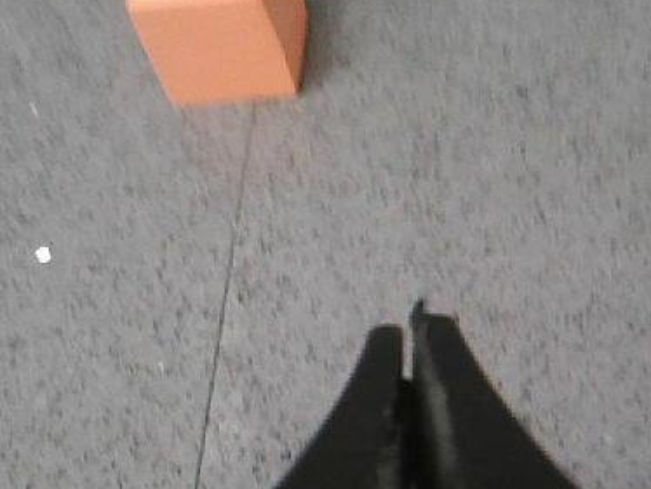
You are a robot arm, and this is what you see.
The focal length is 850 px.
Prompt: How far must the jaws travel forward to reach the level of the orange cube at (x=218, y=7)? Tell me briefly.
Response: About 25.9 cm along the axis.

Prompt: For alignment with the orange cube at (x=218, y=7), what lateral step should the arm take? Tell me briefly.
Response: Estimate: 8.0 cm left.

